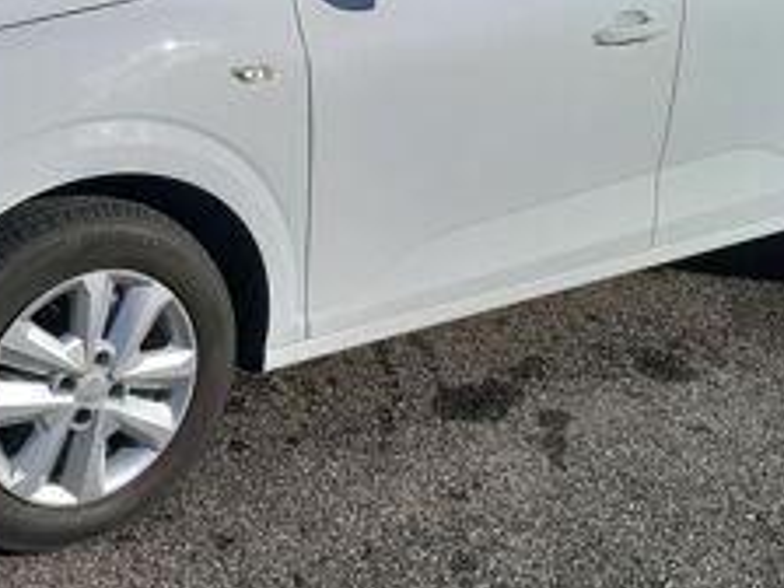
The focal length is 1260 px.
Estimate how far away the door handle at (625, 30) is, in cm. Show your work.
Edge pixels: (591, 36), (667, 25)
Actual size ~ 15.8 cm
Size in pixels = sqrt((667 - 591)**2 + (36 - 25)**2) = 77 px
Depth = focal length * actual size / size in pixels = 1260 * 15.8 / 77 = 258.5 cm
